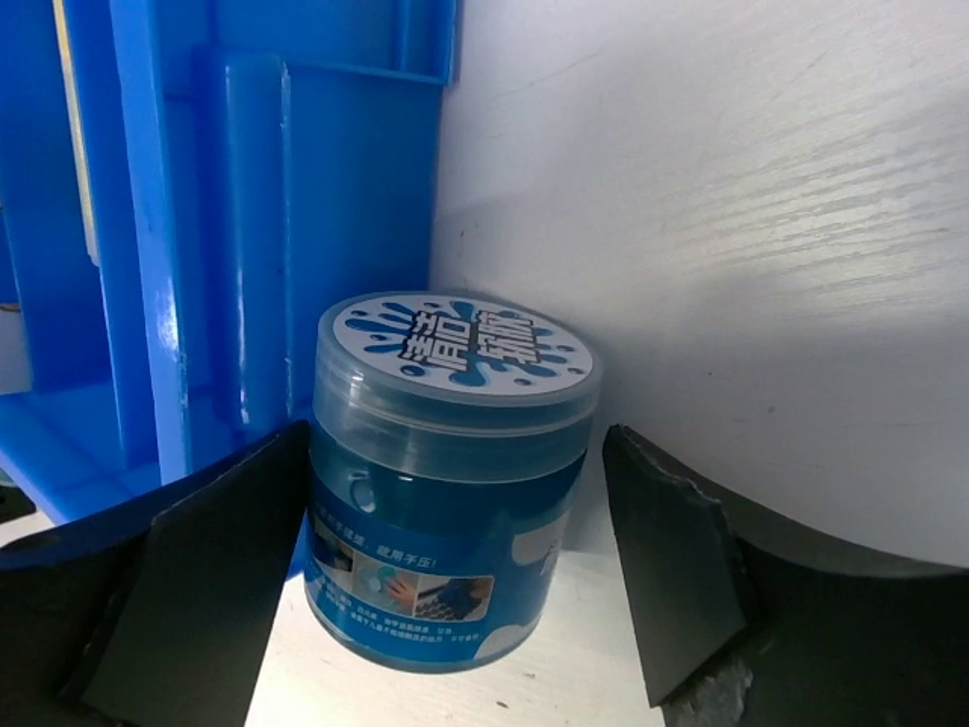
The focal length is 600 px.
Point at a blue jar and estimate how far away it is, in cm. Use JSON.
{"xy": [447, 485], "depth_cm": 11.0}
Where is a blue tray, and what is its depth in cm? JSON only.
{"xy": [229, 227], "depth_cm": 11.3}
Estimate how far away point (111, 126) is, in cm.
16.9
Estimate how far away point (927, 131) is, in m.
0.100
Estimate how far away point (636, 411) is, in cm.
14.5
